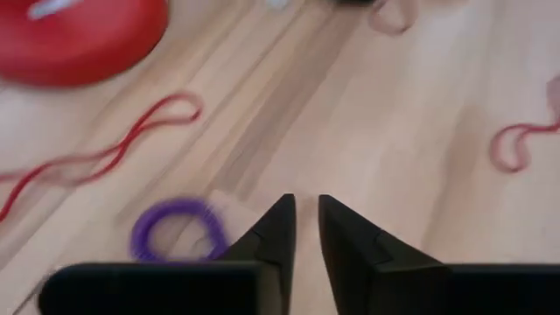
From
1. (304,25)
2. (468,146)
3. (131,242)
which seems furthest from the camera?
(304,25)

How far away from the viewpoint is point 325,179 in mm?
192

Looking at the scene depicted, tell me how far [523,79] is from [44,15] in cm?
37.8

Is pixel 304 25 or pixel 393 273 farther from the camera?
pixel 304 25

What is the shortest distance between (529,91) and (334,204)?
0.855ft

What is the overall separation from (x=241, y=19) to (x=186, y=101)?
0.092 metres

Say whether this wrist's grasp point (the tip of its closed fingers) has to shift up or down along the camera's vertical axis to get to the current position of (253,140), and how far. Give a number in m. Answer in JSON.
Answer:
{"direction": "up", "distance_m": 0.033}

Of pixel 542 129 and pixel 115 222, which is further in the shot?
pixel 542 129

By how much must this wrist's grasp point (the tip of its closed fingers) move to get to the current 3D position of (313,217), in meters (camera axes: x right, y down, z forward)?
(0.010, 0.018, 0.072)

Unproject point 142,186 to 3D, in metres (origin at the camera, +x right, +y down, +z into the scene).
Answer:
(-0.088, 0.017, 0.176)

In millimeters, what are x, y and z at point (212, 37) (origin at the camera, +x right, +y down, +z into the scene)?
(-57, -99, 228)

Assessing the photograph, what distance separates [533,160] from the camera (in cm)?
21.8

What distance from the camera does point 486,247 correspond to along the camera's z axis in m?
0.187

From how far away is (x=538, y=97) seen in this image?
0.800 feet

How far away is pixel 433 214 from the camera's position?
0.627 ft

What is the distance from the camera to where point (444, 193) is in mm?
198

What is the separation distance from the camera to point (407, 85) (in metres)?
0.232

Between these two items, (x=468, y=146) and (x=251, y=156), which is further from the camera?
(x=468, y=146)

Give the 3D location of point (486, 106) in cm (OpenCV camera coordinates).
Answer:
(16.9, -4.5, 23.3)

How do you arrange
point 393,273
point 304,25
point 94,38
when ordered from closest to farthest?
1. point 393,273
2. point 94,38
3. point 304,25

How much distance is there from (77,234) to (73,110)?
0.086m

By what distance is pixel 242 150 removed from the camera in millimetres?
193

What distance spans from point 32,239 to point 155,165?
0.248 ft

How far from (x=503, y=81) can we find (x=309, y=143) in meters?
0.189

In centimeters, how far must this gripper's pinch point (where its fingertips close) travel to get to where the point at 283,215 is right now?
2.6

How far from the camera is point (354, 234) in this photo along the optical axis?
0.238 ft

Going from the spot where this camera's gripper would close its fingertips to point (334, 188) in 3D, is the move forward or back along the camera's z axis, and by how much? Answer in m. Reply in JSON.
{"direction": "forward", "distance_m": 0.081}
